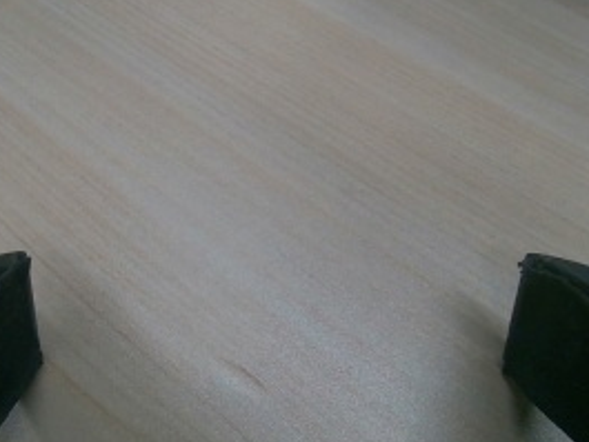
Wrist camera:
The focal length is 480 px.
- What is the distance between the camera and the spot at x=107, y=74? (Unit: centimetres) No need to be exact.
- about 13 centimeters
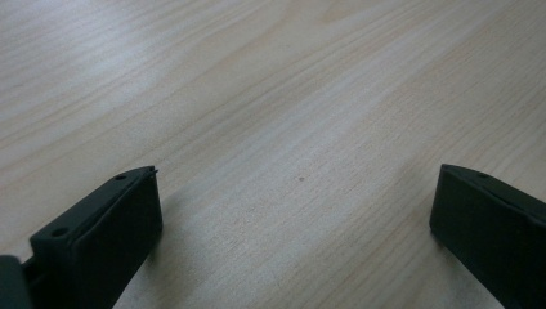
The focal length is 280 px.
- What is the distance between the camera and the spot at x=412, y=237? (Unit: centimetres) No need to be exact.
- about 10 centimeters
